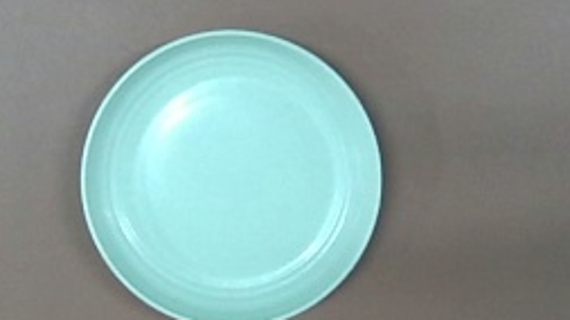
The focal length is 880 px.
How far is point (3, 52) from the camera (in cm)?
59.2
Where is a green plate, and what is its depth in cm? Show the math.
Location: (228, 161)
Edges: (82, 180), (379, 180)
Size in the image = 379 - 82 = 297 px
Physical size ≈ 19.8 cm
Depth = focal length · physical size / size in the image = 880 · 19.8 / 297 = 58.7 cm
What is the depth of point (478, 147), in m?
0.601
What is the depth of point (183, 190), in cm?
60.1
